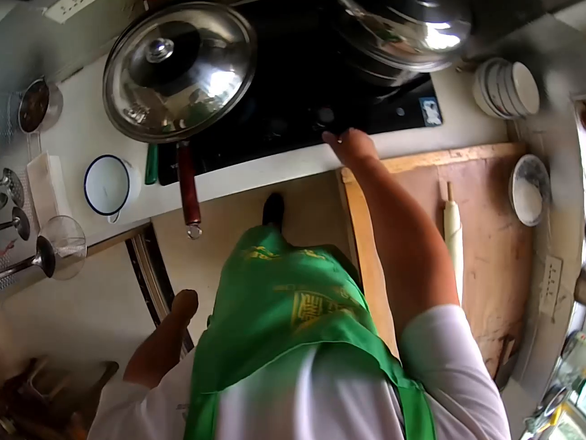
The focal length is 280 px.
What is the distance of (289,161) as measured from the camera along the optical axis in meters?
0.669

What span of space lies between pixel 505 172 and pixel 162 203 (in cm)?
96.2

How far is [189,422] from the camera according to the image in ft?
0.576

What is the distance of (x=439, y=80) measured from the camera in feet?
2.085

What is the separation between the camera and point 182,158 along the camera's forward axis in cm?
49.5

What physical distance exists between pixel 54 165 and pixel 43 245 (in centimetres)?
28.1

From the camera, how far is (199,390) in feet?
0.679

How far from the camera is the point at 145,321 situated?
150.6 cm

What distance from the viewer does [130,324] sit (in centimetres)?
151.7

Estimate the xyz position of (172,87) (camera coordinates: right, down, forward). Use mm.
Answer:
(-241, -273, 484)

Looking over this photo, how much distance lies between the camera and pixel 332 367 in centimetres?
23.7

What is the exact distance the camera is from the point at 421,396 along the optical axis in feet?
0.632

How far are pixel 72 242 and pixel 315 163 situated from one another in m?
0.717

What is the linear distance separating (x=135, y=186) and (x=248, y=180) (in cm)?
29.5

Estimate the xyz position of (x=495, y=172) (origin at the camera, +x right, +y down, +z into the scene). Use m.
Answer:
(0.562, -0.139, 0.611)

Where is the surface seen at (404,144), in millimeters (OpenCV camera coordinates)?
(283, -194, 651)
